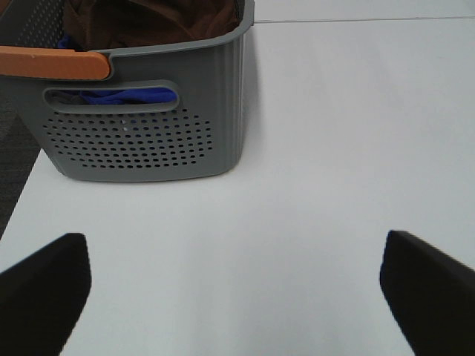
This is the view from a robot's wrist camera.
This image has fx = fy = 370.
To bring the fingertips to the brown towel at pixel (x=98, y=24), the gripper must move 170 mm left, 70 mm up and 404 mm forward.
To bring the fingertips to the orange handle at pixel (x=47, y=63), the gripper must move 150 mm left, 41 mm up and 208 mm forward.
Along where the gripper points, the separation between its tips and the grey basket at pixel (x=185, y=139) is 270 mm.
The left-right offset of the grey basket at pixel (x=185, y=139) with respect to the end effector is 49 mm left.
